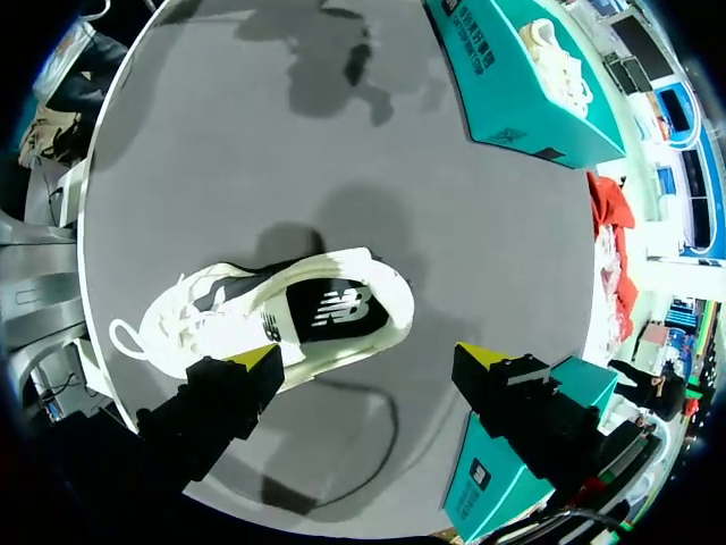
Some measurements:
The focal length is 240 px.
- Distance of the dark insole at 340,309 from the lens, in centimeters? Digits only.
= 21.7
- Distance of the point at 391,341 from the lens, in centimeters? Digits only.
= 15.1
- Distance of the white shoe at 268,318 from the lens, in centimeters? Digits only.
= 14.9
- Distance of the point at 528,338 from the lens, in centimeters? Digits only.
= 31.5
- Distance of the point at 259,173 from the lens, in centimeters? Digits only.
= 23.2
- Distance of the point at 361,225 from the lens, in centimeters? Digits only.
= 25.6
